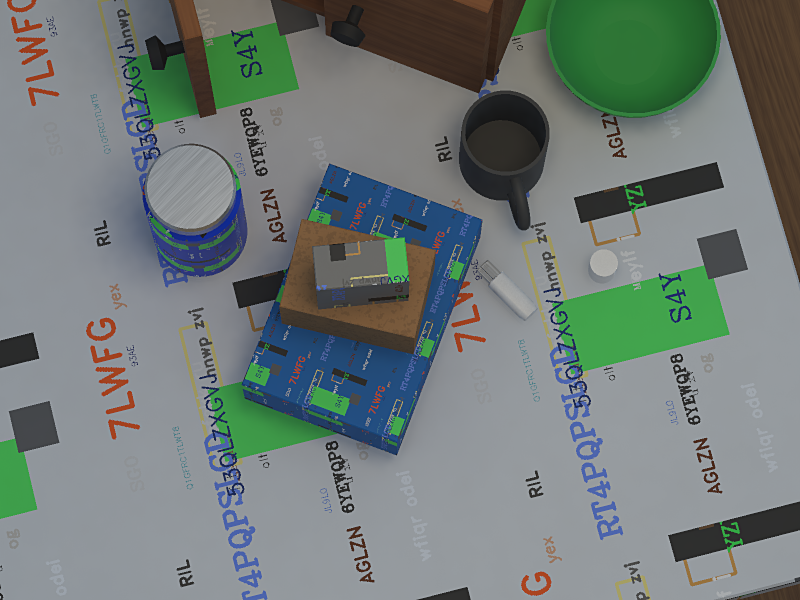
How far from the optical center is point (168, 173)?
2319 millimetres

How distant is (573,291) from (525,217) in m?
0.086

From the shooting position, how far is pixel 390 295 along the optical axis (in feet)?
7.529

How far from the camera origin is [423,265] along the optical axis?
2.326 metres

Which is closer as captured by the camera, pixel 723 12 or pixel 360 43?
pixel 360 43

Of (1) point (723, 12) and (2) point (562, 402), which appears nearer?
(2) point (562, 402)

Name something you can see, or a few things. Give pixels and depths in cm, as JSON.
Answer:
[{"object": "box", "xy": [361, 273], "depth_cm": 225.7}, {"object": "jar", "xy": [195, 210], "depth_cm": 231.2}]

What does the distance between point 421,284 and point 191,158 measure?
0.653ft

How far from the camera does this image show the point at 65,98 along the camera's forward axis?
2480 millimetres

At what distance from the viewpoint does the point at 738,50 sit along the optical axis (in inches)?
135.70

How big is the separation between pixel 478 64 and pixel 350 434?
0.308 meters

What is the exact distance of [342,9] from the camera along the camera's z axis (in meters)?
2.407

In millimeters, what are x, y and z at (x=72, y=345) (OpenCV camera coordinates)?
(-261, 36, 2434)

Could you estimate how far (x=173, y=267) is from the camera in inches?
95.92

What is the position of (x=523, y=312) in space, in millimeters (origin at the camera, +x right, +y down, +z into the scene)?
(98, 10, 2431)

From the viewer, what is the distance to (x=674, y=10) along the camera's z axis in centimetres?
248.3

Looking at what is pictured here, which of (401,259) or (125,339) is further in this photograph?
(125,339)

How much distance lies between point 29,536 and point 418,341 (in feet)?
1.124
